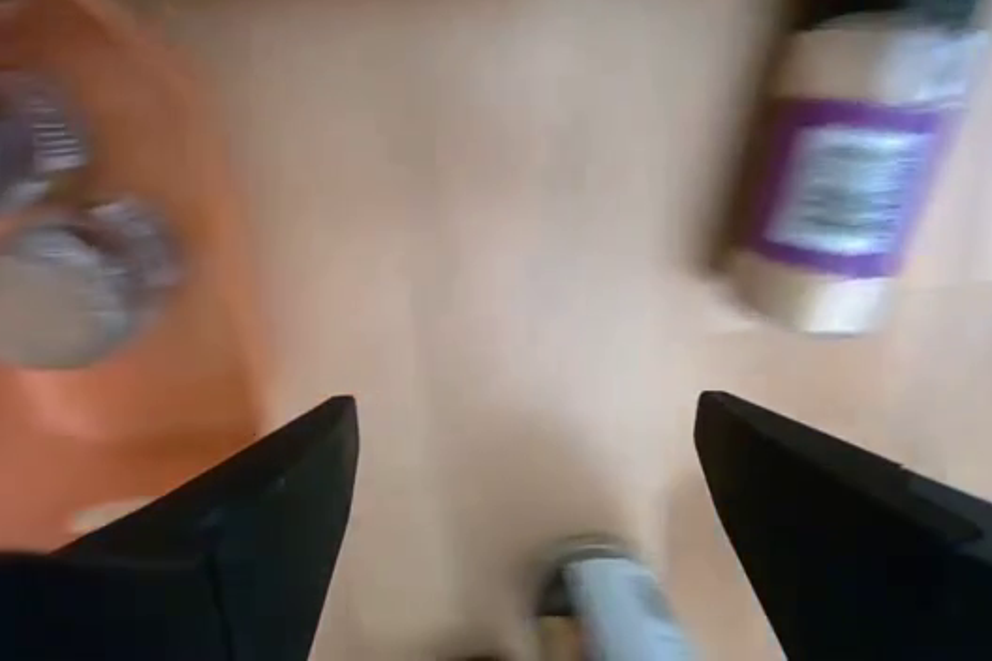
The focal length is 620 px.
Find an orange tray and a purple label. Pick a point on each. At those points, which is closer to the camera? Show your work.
Orange tray: at (4, 447), depth ~ 20.1 cm
Purple label: at (855, 151), depth ~ 17.4 cm
Depths: 17.4 < 20.1
Answer: purple label
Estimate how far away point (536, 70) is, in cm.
19.7
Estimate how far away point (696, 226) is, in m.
0.22
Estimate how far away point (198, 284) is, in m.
0.21
